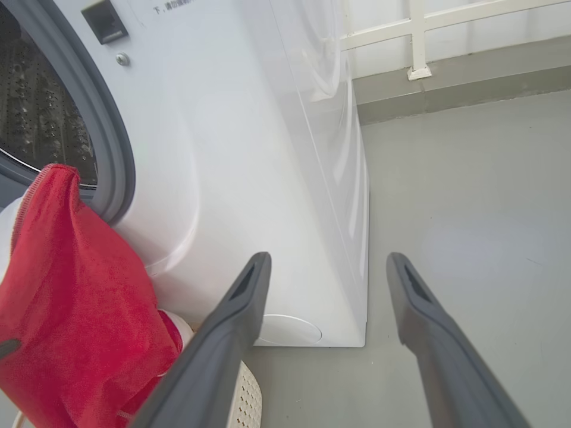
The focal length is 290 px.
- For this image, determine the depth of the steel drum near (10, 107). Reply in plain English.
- Looks like 47.9cm.
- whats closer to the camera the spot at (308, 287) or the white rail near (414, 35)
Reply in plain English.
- Looks like the spot at (308, 287).
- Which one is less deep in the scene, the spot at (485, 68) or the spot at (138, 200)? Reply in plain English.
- the spot at (138, 200)
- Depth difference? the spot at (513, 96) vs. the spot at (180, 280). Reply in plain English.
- 37.6cm farther.
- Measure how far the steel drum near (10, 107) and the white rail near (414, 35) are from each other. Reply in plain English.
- Best guess: 91.1cm.
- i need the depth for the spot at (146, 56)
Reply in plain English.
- Its depth is about 19.1cm.
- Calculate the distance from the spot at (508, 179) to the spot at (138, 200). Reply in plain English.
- Approximately 64.8cm.
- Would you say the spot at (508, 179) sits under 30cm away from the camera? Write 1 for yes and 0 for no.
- 0
